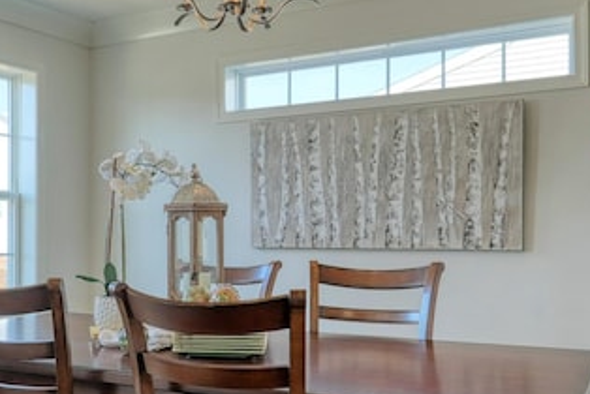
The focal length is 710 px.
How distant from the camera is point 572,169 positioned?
11.6ft

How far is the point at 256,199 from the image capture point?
4195mm

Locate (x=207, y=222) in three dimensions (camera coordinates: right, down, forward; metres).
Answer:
(-0.52, 0.15, 4.21)

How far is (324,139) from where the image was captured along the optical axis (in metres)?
4.01

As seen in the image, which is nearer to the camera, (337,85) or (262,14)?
(262,14)

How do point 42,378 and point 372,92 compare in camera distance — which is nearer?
point 42,378

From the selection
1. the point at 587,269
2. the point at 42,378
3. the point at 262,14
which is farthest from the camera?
the point at 587,269

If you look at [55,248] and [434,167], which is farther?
[55,248]

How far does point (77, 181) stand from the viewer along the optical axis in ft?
15.5

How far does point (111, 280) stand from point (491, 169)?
2125mm

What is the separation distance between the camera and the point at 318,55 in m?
4.14

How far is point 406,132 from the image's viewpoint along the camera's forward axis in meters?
3.82

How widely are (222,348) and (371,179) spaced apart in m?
2.08

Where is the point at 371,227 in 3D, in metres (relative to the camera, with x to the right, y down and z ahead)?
(0.40, 0.17, 3.88)

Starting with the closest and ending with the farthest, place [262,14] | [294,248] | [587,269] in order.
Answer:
1. [262,14]
2. [587,269]
3. [294,248]

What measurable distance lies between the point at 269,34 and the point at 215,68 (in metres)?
0.41

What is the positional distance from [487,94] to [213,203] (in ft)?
6.02

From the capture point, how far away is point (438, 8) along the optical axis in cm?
384

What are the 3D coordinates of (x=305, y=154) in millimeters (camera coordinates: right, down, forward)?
(50, -231, 4062)

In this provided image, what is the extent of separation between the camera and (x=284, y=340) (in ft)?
7.86

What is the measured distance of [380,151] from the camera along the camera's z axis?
12.7 feet

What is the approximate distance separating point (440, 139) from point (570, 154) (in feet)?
1.97

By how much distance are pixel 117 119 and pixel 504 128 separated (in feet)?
8.19
